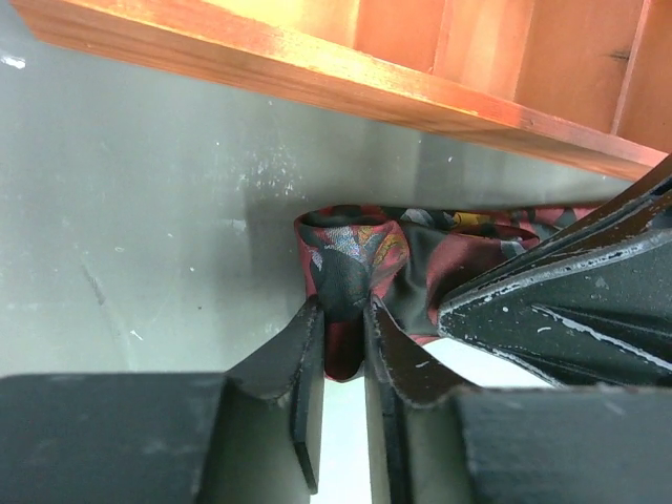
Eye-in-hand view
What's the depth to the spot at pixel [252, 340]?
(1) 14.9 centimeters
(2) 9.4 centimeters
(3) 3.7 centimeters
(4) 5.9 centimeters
1

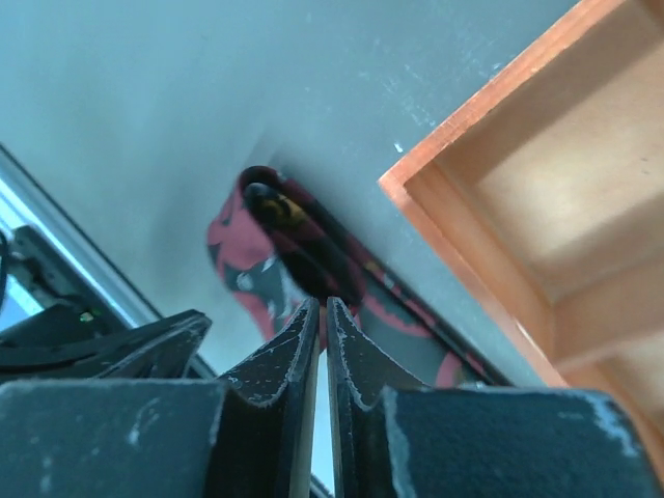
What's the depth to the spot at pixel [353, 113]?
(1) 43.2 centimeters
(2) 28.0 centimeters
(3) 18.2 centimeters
3

